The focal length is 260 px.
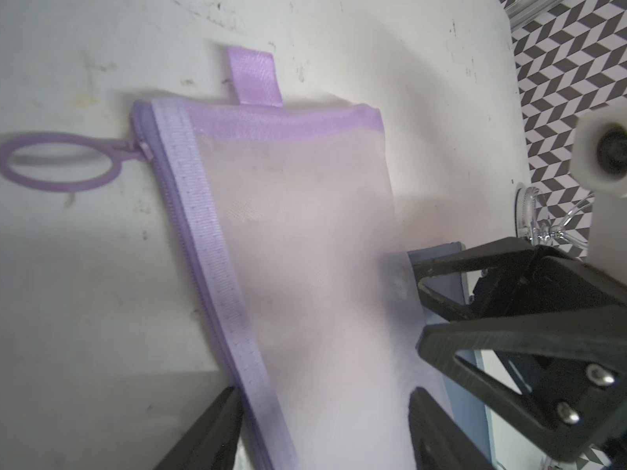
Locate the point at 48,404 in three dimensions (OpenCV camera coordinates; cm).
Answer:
(-7.0, 4.2, 6.5)

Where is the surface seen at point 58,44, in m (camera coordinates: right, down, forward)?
(-0.076, -0.053, 0.076)

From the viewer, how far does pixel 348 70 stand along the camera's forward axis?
17.6 cm

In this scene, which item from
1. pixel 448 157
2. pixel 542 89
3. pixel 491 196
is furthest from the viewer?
pixel 542 89

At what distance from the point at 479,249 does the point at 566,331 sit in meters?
0.074

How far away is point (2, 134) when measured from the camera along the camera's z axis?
6.6 centimetres

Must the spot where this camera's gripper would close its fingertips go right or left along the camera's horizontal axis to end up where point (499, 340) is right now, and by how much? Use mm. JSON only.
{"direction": "right", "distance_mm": 75}

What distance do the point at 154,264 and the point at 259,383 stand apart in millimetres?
58

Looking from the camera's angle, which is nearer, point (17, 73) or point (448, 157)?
point (17, 73)

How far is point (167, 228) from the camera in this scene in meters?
0.089

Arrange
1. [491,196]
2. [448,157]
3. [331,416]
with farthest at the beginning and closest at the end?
1. [491,196]
2. [448,157]
3. [331,416]

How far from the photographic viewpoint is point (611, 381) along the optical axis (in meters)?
0.097

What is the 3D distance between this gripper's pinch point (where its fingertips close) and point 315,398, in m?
0.032

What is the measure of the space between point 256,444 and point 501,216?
1.327ft

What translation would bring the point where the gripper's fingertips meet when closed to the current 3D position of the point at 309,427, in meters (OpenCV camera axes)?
(0.003, 0.028, 0.023)

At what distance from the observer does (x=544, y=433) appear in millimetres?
107

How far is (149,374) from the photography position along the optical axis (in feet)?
0.266

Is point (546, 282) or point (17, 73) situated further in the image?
point (546, 282)

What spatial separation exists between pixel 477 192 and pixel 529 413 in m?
0.260

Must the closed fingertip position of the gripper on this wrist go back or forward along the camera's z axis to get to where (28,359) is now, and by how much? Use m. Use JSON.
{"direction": "back", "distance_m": 0.030}

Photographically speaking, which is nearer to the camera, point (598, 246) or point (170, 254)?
point (170, 254)

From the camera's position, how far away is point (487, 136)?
1.243ft

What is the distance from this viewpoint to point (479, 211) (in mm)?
316

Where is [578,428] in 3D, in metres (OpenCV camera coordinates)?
(0.102, 0.070, 0.103)

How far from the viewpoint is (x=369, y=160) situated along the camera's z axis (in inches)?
6.66

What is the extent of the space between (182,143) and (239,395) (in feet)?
0.279

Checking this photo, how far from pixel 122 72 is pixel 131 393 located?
0.097 m
